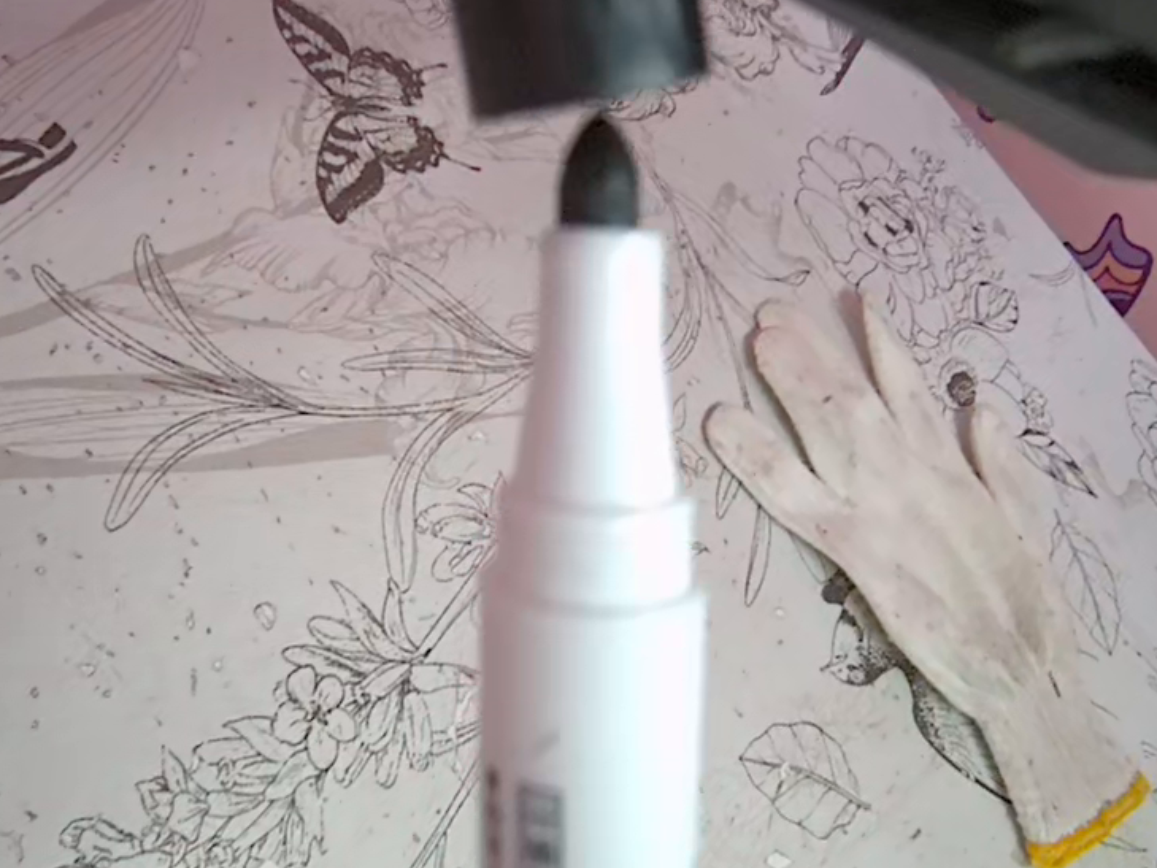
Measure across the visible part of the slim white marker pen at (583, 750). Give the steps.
Physical size ≈ 1.2 cm
Edges: (482, 750), (699, 750)
Apparent size = 699 - 482 = 217 px
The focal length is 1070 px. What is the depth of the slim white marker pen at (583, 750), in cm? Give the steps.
Depth = focal length × physical size / apparent size = 1070 × 1.2 / 217 = 5.9 cm
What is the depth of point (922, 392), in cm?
45.4
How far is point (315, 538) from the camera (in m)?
0.288
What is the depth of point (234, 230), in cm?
32.1
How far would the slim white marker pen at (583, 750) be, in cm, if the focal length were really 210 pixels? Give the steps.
Depth = focal length × physical size / apparent size = 210 × 1.2 / 217 = 1.2 cm
